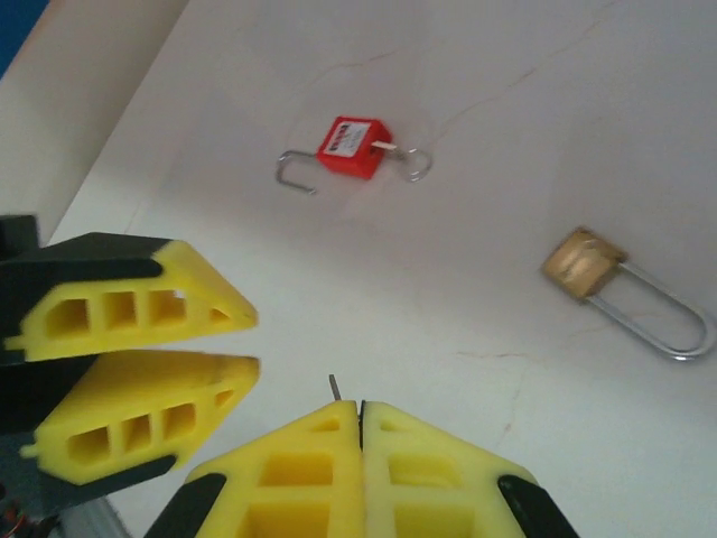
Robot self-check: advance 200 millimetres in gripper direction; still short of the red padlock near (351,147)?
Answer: yep
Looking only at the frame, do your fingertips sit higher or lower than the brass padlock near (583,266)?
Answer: The fingertips are lower in the frame.
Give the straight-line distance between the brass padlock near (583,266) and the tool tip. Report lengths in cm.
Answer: About 15.8 centimetres straight-line.
